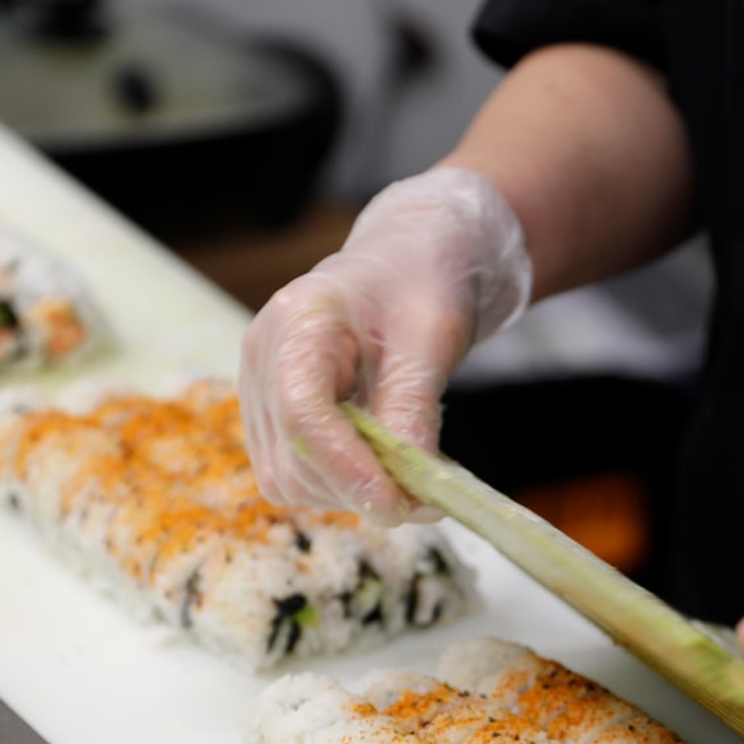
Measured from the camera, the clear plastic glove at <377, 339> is 744 mm away.
